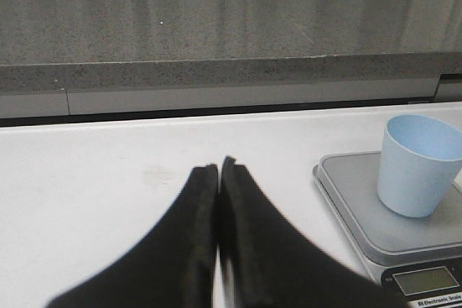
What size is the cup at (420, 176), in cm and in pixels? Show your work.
Actual span ≈ 10.1 cm
Opposite edges: (412, 217), (432, 117)
Span in pixels = √((432 - 412)² + (217 - 117)²) = 102 px
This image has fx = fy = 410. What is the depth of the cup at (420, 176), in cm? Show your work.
Depth = focal length · actual span / span in pixels = 410 · 10.1 / 102 = 40.6 cm
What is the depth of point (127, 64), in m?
0.57
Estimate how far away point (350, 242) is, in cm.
41.2
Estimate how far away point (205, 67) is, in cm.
58.7
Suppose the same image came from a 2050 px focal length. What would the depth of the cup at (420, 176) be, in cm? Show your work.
Depth = focal length · actual span / span in pixels = 2050 · 10.1 / 102 = 203.0 cm
